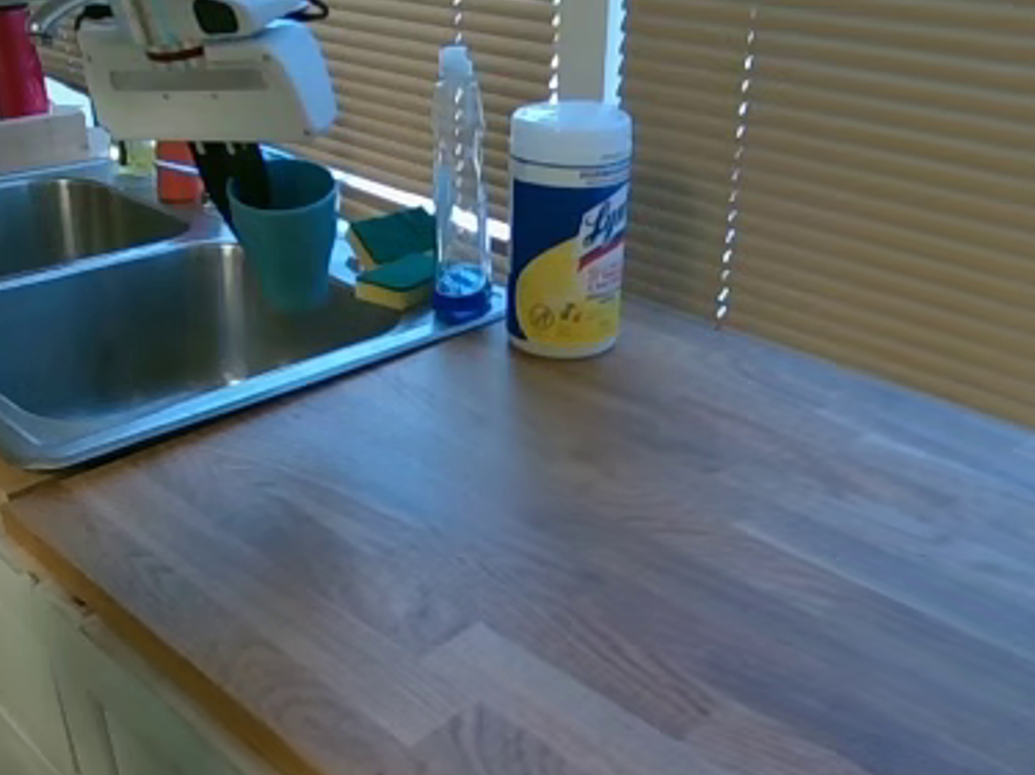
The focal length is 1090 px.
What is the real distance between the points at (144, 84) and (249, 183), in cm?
10.0
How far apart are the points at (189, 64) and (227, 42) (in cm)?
5.6
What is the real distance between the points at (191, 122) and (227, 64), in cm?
6.3
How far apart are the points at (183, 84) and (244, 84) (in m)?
0.06
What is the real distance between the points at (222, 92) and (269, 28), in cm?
6.6
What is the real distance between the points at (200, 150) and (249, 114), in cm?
7.2
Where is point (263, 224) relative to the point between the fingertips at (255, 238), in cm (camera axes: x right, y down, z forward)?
0.9, -0.8, -1.1
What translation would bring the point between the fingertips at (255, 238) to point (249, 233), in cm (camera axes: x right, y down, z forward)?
-0.1, 0.0, -1.7
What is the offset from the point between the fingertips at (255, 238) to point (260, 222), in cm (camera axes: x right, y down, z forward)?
0.8, -0.9, -1.6
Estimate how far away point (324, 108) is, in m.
0.77
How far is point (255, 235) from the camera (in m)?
0.87
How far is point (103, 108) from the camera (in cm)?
83.7
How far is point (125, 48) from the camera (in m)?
0.79
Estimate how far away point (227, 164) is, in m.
0.83
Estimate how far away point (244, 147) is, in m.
0.82
